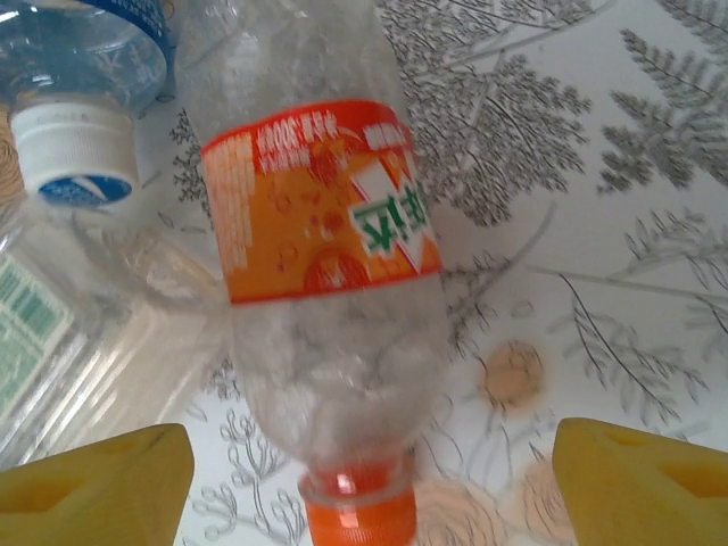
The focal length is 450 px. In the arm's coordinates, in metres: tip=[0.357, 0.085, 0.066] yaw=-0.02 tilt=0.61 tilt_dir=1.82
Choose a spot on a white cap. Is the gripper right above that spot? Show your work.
White cap: at (74, 145)
Where the gripper would land: (381, 431)
Offset right in the picture ≈ -0.085 m
Offset up in the picture ≈ 0.077 m
Picture right, in the arm's axes = (cos(yaw), sin(yaw)) = (cos(-0.02), sin(-0.02)) = (1.000, -0.020)
Picture up, in the arm's axes = (-sin(yaw), cos(yaw)) = (0.020, 1.000)
Move = offset right · picture right + offset up · picture up = -0.085 · (1.000, -0.020) + 0.077 · (0.020, 1.000) = (-0.083, 0.079) m
New position = tip + move = (0.357, 0.085) + (-0.083, 0.079) = (0.274, 0.164) m
Distance to move = √((-0.083)² + 0.079²) = 0.115 m
Lined up (within 0.02 m)? 0.115 ≥ 0.02, so no
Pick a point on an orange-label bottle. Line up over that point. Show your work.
Orange-label bottle: at (316, 204)
Where the gripper would land: (381, 431)
Offset right in the picture ≈ -0.010 m
Offset up in the picture ≈ 0.051 m
Picture right, in the arm's axes = (cos(yaw), sin(yaw)) = (cos(-0.02), sin(-0.02)) = (1.000, -0.020)
Picture up, in the arm's axes = (-sin(yaw), cos(yaw)) = (0.020, 1.000)
Move = offset right · picture right + offset up · picture up = -0.010 · (1.000, -0.020) + 0.051 · (0.020, 1.000) = (-0.009, 0.051) m
New position = tip + move = (0.357, 0.085) + (-0.009, 0.051) = (0.348, 0.136) m
Distance to move = √((-0.009)² + 0.051²) = 0.052 m
Lined up to begin with (within 0.02 m)? 0.052 ≥ 0.02, so no
